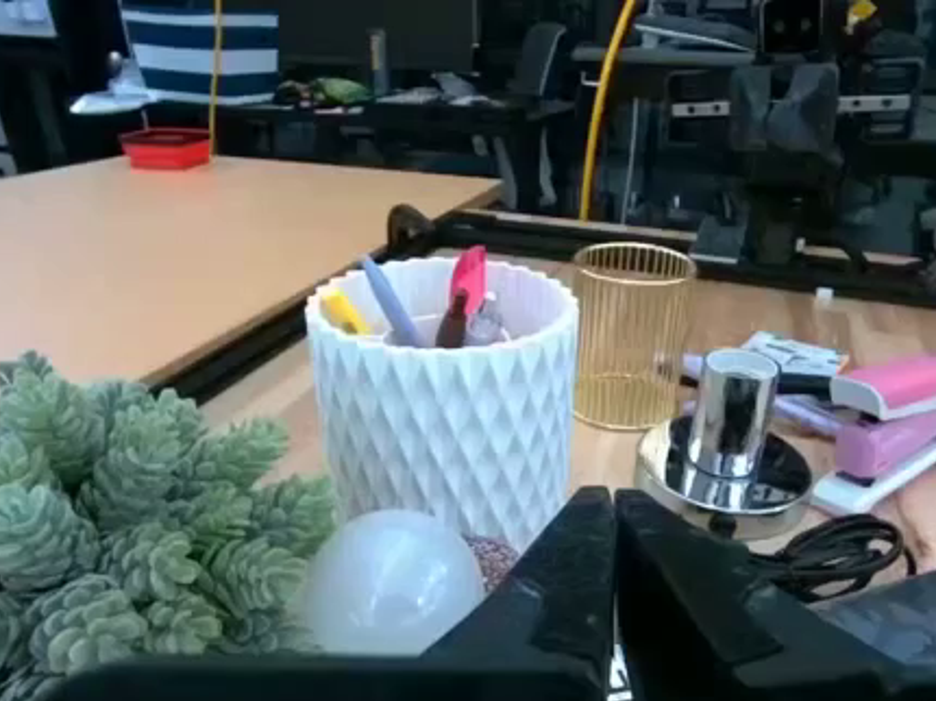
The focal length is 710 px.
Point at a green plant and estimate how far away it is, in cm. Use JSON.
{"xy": [33, 536], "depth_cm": 16.2}
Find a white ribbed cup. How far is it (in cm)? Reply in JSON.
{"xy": [447, 412], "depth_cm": 26.6}
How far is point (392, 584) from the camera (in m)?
0.21
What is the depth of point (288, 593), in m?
0.19
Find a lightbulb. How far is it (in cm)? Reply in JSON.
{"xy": [388, 582], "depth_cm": 21.6}
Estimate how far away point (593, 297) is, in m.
0.42
